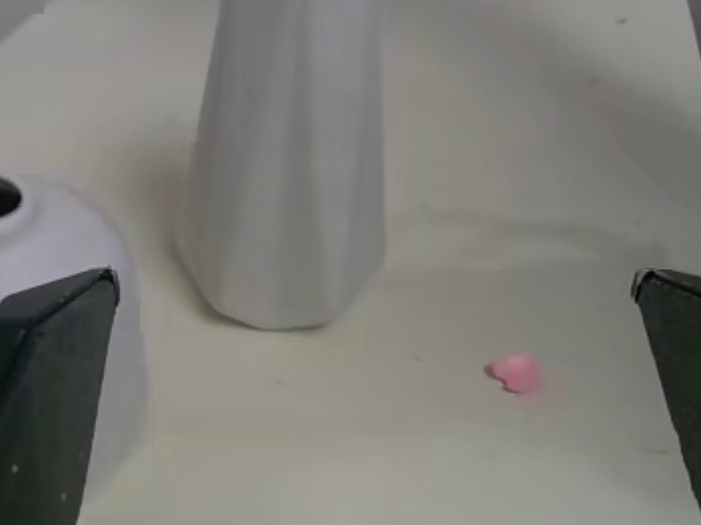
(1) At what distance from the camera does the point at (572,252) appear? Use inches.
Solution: around 13.2 inches
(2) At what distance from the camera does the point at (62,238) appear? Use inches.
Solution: around 7.7 inches
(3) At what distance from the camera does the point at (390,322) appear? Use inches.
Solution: around 11.6 inches
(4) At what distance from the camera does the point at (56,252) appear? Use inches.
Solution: around 7.7 inches
